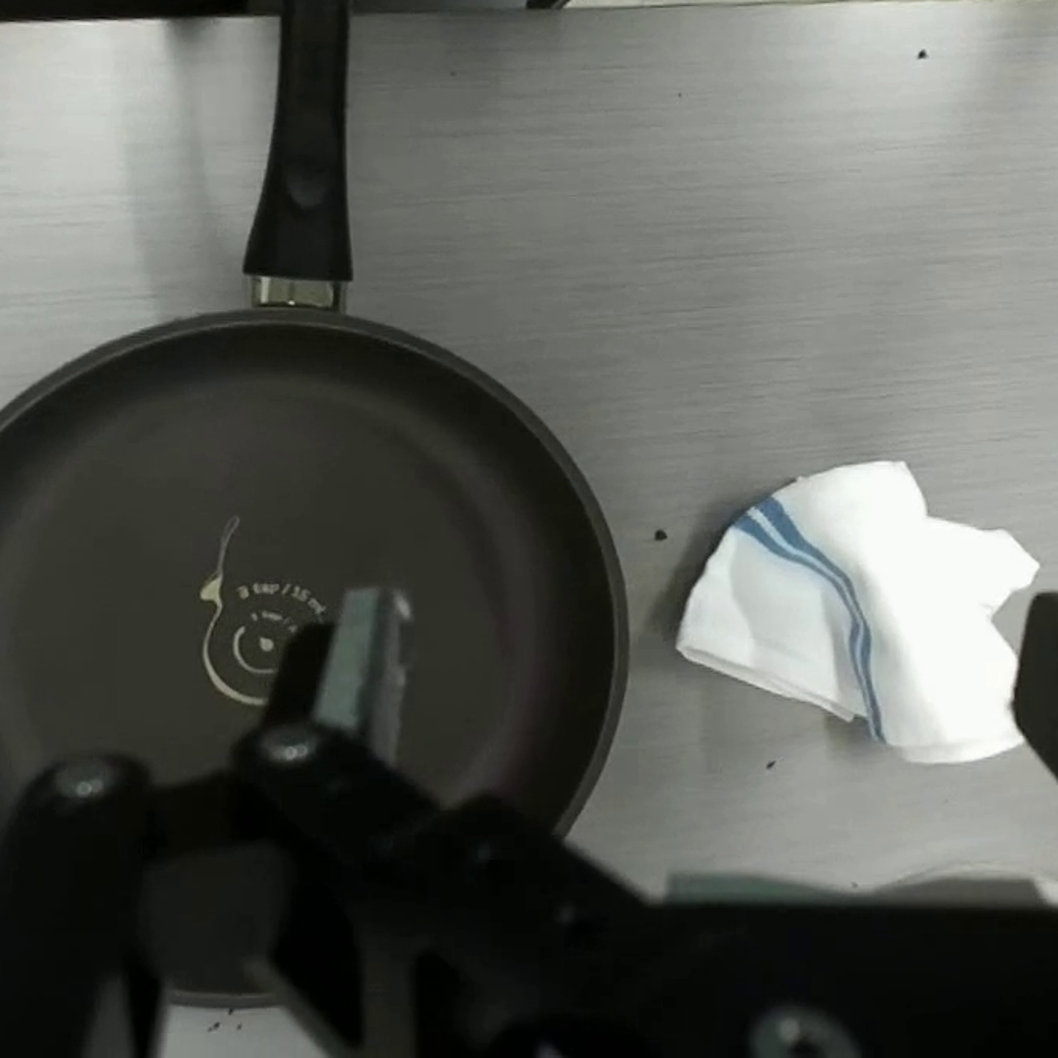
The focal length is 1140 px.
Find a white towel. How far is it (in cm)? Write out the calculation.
Position in the image: (851, 590)
Endpoints: (834, 715), (926, 512)
Size in pixels = √((926 - 834)² + (715 - 512)²) = 223 px
True size ≈ 11.4 cm
Depth = focal length × true size / size in pixels = 1140 × 11.4 / 223 = 58.3 cm
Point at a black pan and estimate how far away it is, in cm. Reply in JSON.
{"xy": [265, 459], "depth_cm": 51.5}
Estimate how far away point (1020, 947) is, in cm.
9.2
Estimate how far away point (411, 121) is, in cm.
50.3
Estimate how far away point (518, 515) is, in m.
0.543
